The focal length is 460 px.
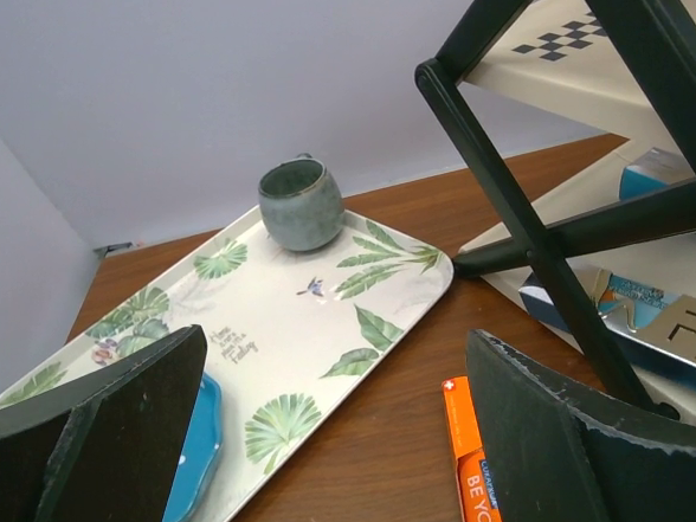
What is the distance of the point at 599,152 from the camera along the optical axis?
57.5 cm

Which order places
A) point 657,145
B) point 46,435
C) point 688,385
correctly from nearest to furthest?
1. point 46,435
2. point 657,145
3. point 688,385

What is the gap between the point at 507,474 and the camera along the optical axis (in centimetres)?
10.8

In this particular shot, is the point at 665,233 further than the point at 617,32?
Yes

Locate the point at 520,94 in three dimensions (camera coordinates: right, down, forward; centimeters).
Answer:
(10.8, -10.5, 28.7)

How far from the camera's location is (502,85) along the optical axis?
0.297m

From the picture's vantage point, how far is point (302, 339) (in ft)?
1.504

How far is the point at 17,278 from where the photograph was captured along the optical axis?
55.3cm

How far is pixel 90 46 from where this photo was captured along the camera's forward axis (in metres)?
0.524

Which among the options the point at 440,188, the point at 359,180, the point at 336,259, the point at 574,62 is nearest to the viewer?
the point at 574,62

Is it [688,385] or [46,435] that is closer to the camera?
[46,435]

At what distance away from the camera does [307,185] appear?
0.542 metres

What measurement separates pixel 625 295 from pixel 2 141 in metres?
0.706

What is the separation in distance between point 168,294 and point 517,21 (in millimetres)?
462

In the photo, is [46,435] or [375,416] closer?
[46,435]

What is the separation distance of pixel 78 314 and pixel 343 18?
48.1 centimetres

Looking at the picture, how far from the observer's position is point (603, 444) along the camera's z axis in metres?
0.067

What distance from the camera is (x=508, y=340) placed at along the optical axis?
0.409m

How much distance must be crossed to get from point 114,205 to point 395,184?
0.398m

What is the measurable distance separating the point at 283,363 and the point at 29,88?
44.7 centimetres

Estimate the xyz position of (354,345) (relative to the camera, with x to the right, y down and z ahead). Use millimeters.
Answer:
(6, 80, 439)

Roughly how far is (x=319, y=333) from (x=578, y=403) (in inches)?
15.09

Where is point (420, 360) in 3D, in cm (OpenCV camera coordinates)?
(6.6, 9.0, 41.6)
